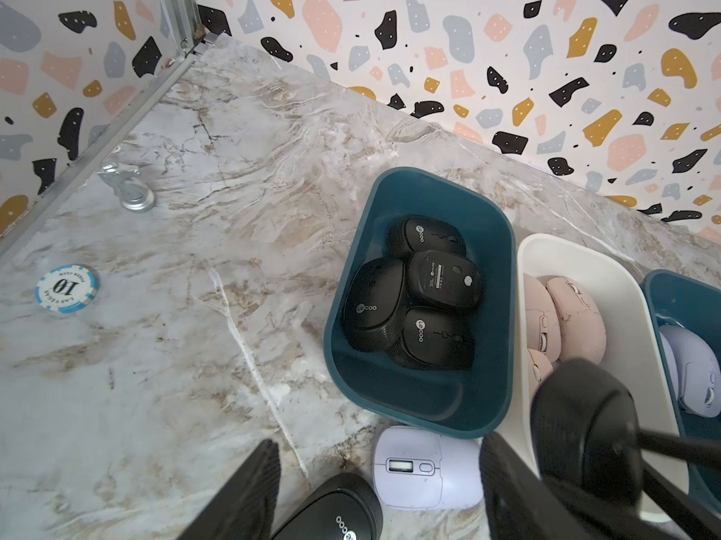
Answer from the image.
Would cropping away the left half of this picture keep the poker chip at (67, 287) in view?
no
If a finger tracing straight across the picture must touch the black mouse at (336, 514) before the poker chip at (67, 287), does it start from the right or left?
right
If the photo is trimmed a little at a time from the bottom, which of the black mouse at (336, 514) or the poker chip at (67, 287) gets cut off first?
the black mouse
If this photo were mirrored horizontally, on which side of the lavender mouse at (425, 467) would the gripper appear, left or right?
right
